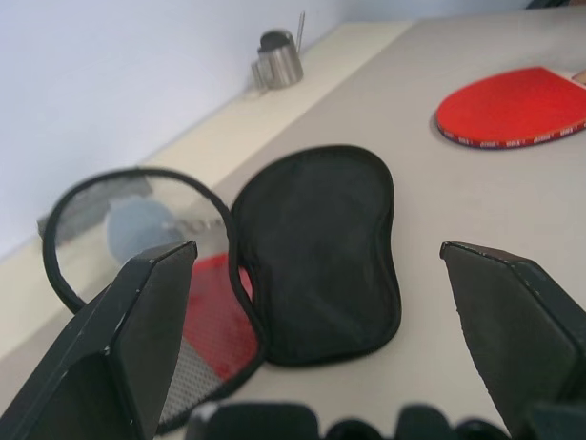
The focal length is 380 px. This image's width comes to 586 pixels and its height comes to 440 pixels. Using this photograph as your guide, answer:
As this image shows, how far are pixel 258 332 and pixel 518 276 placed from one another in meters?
0.233

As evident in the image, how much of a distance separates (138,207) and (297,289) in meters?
0.184

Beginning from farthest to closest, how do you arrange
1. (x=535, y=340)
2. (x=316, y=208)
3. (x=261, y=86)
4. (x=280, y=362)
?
1. (x=261, y=86)
2. (x=316, y=208)
3. (x=280, y=362)
4. (x=535, y=340)

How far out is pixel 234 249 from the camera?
0.345 m

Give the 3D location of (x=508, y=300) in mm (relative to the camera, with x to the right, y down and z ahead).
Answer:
(44, 16, 76)

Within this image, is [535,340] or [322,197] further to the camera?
[322,197]

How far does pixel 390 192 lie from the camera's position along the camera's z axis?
0.362m

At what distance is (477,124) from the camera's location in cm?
40.9

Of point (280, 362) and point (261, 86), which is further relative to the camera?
point (261, 86)

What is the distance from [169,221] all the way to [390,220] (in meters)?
0.220

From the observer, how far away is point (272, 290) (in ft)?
1.031

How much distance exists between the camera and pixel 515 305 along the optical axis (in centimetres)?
7.4

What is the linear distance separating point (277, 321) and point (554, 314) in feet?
0.800

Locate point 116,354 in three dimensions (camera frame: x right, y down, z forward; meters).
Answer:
(-0.029, 0.022, 0.060)

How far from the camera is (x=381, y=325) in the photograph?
273 millimetres

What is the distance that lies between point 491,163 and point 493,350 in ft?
1.102

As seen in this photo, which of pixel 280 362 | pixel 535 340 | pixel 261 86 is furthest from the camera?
pixel 261 86

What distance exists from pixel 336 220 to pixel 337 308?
0.094 meters

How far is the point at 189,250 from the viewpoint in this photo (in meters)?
0.102

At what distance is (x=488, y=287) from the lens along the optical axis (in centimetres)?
8.4

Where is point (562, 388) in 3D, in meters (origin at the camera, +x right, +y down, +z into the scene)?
(0.045, 0.028, 0.062)

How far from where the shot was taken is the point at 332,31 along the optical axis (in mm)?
823

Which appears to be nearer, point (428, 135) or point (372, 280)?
point (372, 280)
